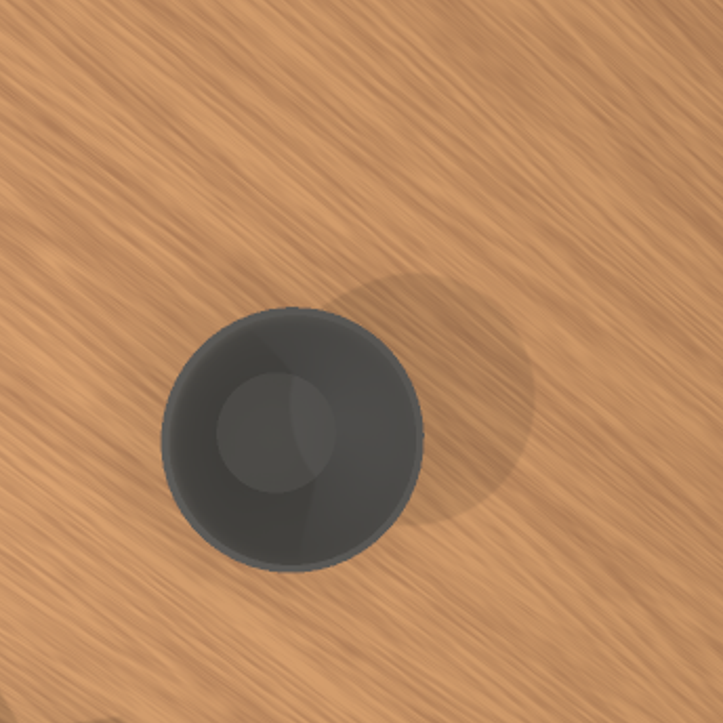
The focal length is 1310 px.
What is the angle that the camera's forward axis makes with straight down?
12 deg.

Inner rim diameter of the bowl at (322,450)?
7.5 centimetres.

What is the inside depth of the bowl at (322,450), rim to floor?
3.7 centimetres.

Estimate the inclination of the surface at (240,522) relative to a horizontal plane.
63 deg.

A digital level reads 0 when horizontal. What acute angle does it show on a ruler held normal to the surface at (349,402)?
32 deg.

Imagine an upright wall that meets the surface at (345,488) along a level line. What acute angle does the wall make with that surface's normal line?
60 deg.

